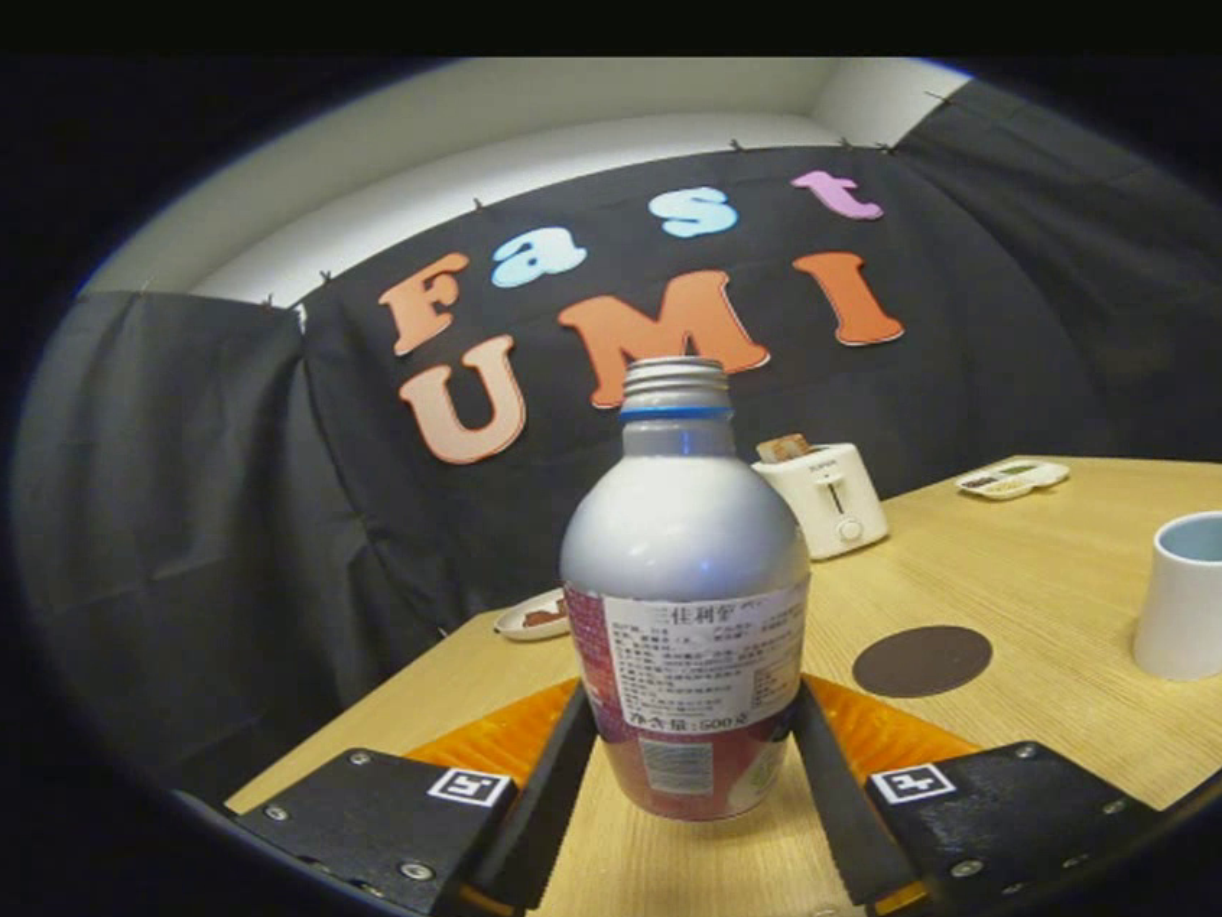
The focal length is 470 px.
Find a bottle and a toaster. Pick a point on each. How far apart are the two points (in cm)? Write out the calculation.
Bottle: at (683, 559), depth ≈ 10.0 cm
Toaster: at (824, 487), depth ≈ 51.7 cm
Gap in the image plane ≈ 17.2 cm
Depth gap = 51.7 - 10.0 = 41.7 cm
Straight-line distance = √(gap in the image plane² + depth gap²) = √(17.2² + 41.7²) = 45.1 cm
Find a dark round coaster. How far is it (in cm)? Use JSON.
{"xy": [915, 660], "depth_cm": 27.2}
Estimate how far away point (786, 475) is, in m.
0.53
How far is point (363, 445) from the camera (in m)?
0.79
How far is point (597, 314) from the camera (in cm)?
73.4
